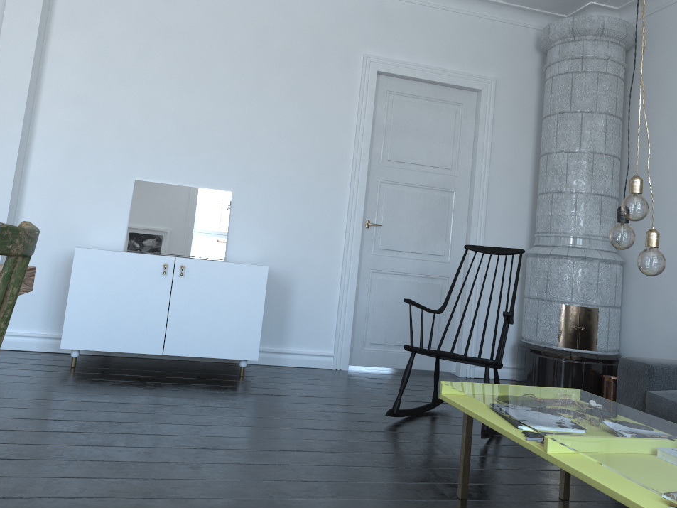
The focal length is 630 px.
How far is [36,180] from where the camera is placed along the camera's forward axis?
4297 mm

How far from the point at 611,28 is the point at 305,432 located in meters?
3.77

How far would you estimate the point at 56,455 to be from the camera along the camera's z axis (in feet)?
7.82

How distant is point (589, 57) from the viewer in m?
4.71

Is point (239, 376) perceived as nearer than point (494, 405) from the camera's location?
Yes

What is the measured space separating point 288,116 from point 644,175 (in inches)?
109

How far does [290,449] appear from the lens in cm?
276

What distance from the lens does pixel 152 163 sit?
4.49 meters

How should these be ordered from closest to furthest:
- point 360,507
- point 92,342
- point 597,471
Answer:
point 597,471
point 360,507
point 92,342

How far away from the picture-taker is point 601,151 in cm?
470

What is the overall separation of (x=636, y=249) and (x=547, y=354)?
1.06 m

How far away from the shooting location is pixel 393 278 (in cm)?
504

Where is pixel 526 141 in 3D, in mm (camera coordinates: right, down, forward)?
(1605, -961, 5264)

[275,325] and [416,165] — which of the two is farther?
[416,165]

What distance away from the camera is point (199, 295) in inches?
159

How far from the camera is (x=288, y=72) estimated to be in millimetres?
4730

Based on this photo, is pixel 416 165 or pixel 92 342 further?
pixel 416 165

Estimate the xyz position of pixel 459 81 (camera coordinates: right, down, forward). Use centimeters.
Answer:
(101, -143, 507)

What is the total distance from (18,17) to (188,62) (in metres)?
1.15

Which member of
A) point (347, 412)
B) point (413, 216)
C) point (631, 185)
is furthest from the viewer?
point (413, 216)

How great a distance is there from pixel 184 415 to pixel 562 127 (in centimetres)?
348

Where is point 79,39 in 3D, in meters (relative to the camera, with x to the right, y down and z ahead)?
(-1.86, -1.53, 4.34)

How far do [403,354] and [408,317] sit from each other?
0.29 meters
